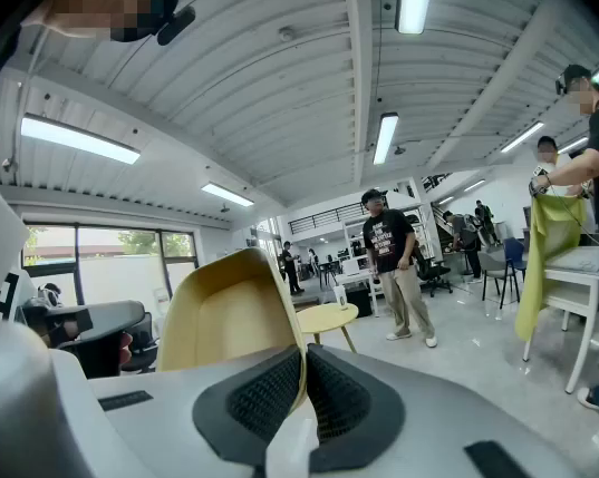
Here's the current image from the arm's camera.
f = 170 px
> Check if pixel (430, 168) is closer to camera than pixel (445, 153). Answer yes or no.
No
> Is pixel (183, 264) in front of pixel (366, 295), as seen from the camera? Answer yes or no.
No
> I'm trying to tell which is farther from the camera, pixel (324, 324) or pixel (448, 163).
Pixel (448, 163)
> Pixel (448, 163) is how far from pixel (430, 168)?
Roughly 0.56 metres
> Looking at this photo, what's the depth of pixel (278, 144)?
Roughly 2.22 metres
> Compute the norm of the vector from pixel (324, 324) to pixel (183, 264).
Roughly 3.54 metres
